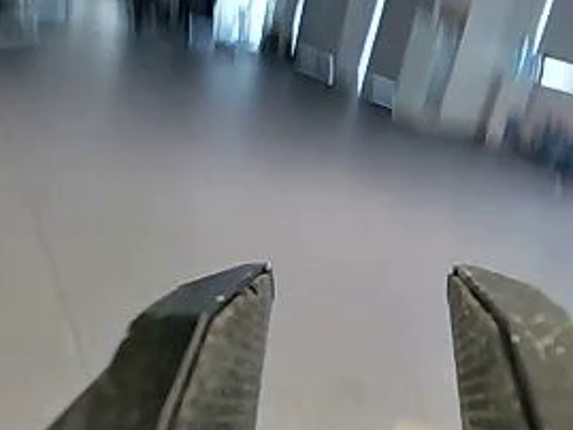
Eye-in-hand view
Q1. Check whether the distance from the camera to the point at (542,311) is below 0.1m. (Y/N)
A1. Y

Q2. Work out how far the point at (177,352) is from the camera's viewpoint. (in m) Round it.
A2. around 0.07m

Q3. Let me know the depth of the point at (529,390). (in m) Round it.
A3. around 0.06m

Q4. What's the camera's distance to the point at (563,343), in m? Round it.
A4. around 0.07m

Q5. The point at (177,352) from the point at (563,343), distance, in m? Round it.
A5. around 0.04m

Q6. What's the camera depth reading for the point at (546,343), in m? Round it.
A6. around 0.07m

